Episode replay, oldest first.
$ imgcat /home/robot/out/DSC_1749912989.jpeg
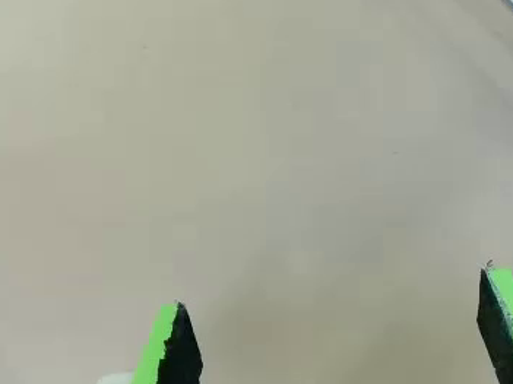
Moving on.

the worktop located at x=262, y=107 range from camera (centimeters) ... 25.5
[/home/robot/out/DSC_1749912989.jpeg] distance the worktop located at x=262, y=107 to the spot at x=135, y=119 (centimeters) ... 6.9
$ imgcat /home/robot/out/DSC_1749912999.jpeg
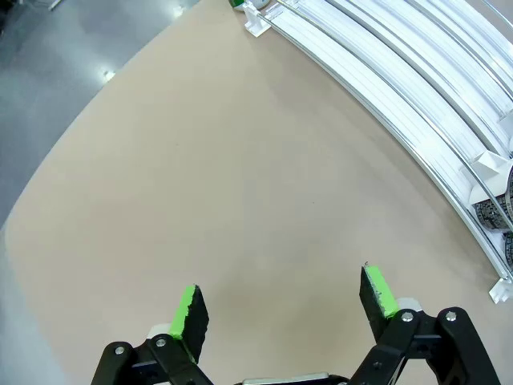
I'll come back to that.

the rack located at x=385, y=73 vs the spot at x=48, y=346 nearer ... rack located at x=385, y=73
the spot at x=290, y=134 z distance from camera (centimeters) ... 25.3
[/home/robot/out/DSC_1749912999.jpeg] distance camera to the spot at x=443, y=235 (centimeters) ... 21.6
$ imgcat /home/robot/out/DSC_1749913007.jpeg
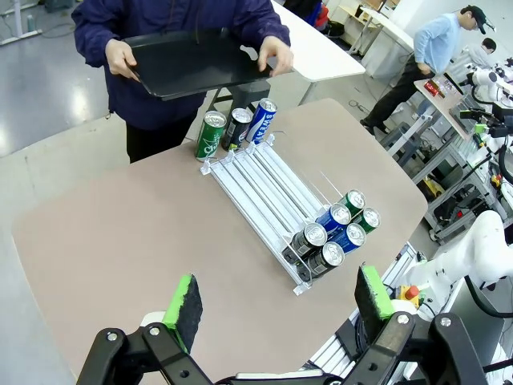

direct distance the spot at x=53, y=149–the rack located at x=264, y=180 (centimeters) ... 153.8
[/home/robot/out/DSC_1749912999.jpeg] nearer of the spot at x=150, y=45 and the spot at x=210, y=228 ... spot at x=210, y=228
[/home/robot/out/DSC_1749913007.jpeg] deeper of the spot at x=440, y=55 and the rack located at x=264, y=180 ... spot at x=440, y=55
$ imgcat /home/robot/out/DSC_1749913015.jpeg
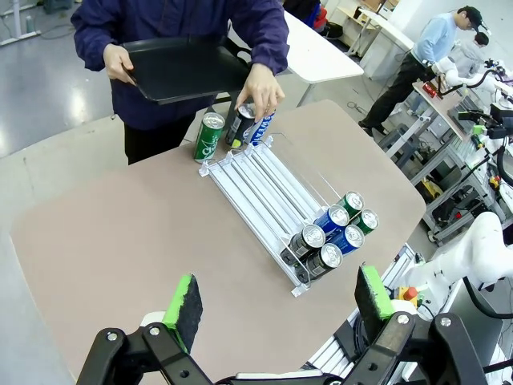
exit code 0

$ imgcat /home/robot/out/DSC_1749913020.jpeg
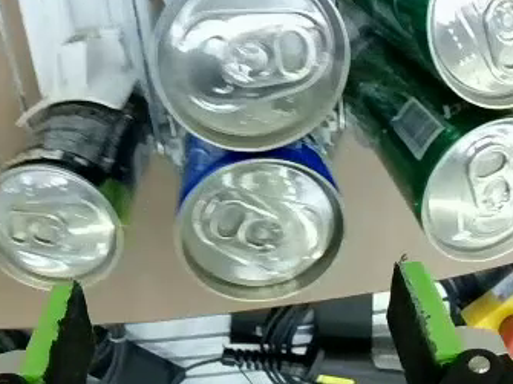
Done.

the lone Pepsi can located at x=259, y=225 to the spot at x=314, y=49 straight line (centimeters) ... 5.4
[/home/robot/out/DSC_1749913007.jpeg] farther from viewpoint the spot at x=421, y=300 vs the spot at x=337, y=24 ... spot at x=337, y=24
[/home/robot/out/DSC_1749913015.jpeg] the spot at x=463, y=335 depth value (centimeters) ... 7.3
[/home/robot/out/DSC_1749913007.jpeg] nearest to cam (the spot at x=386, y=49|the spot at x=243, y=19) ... spot at x=243, y=19
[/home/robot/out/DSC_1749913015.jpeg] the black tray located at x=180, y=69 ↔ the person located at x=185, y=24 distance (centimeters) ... 15.3
